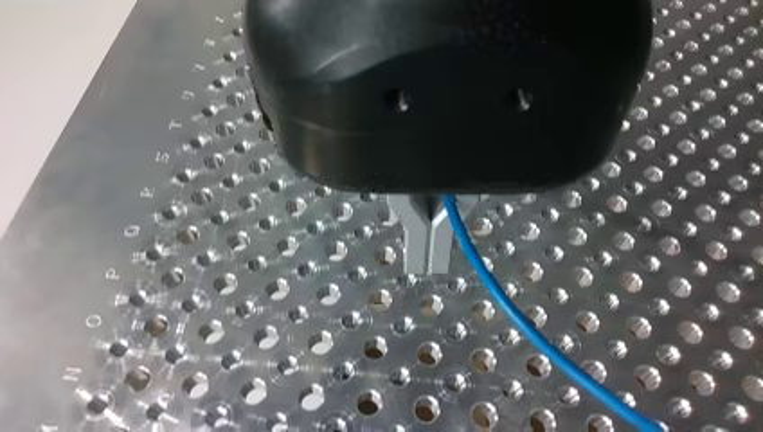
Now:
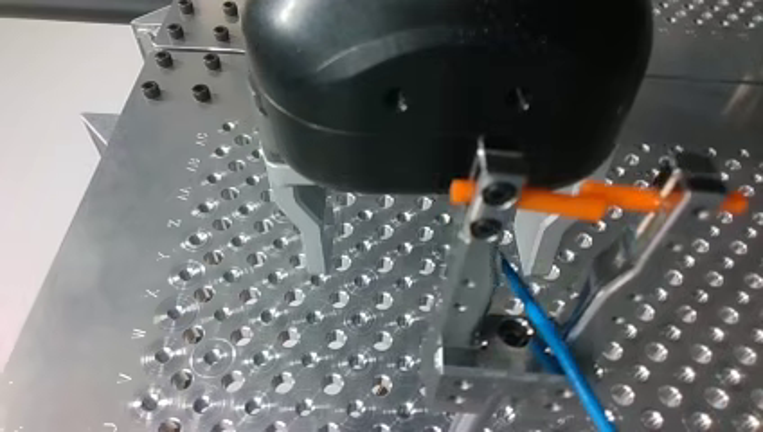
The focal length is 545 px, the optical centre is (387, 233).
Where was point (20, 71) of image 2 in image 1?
out of view
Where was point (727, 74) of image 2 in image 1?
out of view
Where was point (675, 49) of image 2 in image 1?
out of view
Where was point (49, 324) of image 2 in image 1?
[138, 32]
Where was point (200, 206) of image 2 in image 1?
out of view
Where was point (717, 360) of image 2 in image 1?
[683, 95]
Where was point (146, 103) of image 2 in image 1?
out of view
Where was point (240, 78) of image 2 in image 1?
out of view
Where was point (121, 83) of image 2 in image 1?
out of view
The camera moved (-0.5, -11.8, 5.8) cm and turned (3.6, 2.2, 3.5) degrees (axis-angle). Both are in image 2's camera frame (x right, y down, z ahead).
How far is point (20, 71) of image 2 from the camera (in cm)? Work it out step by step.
Match in image 1: out of view, so can't triangulate
Depth ≈ 39.0 cm
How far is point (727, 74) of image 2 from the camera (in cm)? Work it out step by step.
Match in image 1: out of view, so can't triangulate
Depth ≈ 36.8 cm
